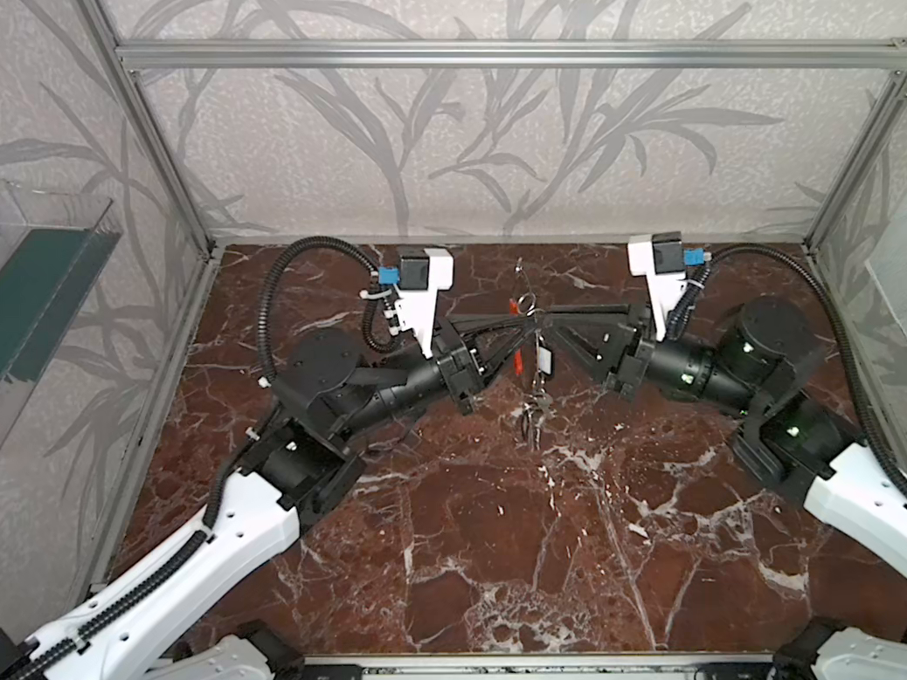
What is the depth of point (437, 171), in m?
1.17
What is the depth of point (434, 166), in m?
1.16
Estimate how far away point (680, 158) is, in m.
1.16
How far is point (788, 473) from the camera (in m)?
0.53
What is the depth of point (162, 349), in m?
1.14
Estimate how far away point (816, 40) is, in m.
0.98
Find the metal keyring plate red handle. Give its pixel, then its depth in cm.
(528, 311), 61.2 cm
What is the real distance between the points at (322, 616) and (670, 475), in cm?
51.4
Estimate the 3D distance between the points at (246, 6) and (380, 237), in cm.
49.3
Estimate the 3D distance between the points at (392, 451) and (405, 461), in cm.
2.7
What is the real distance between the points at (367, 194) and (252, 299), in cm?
28.4
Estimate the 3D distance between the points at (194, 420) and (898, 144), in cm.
121.3
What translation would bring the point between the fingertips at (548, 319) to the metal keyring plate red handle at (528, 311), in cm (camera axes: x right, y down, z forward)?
-2.0, -0.8, -1.2
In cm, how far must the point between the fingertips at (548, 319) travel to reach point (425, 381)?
13.8
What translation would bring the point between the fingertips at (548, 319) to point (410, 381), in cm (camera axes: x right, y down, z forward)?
-12.8, 5.4, -5.7
